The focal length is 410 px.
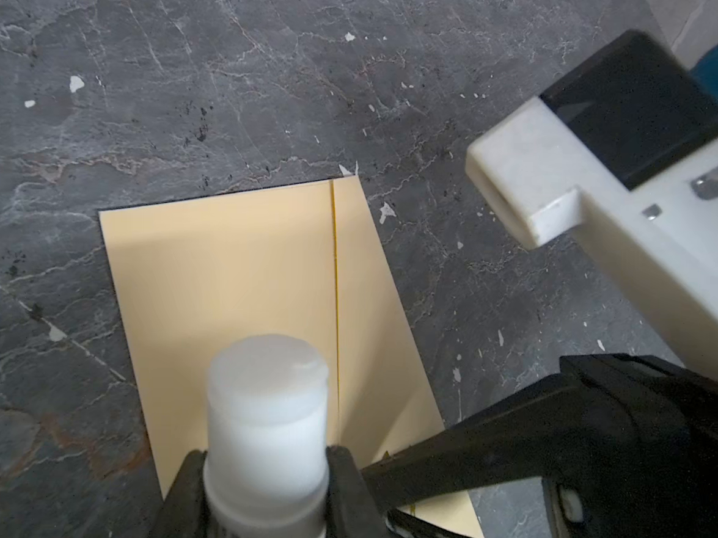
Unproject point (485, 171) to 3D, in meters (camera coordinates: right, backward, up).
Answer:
(0.032, -0.118, 0.024)

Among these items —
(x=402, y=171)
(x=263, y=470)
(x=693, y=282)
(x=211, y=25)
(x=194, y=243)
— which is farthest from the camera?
(x=402, y=171)

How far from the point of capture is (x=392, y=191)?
19.9cm

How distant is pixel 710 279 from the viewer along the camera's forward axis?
0.105 m

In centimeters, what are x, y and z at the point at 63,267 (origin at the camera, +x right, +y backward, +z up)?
(-8.6, -10.5, 0.0)

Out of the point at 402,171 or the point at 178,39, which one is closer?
the point at 178,39

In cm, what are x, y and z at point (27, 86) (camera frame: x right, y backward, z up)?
(-10.5, -10.8, 5.4)

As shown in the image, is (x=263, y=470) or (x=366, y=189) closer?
(x=263, y=470)

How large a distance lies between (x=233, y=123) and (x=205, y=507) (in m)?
0.125

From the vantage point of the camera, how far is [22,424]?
0.300 ft

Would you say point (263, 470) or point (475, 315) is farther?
point (475, 315)

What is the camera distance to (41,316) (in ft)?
0.324

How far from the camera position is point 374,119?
204mm

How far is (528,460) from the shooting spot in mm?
117

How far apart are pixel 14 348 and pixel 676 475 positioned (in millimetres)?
158

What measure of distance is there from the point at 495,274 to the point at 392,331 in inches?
3.10

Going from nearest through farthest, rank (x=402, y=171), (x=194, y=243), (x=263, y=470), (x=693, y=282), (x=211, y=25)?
(x=263, y=470), (x=693, y=282), (x=194, y=243), (x=211, y=25), (x=402, y=171)

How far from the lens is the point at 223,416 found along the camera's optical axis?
0.068 metres

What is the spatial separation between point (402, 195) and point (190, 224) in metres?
0.105

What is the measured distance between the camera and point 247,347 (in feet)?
0.258

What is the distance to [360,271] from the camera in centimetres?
17.3

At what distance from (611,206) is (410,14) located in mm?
188

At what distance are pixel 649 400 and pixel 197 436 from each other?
0.114 metres
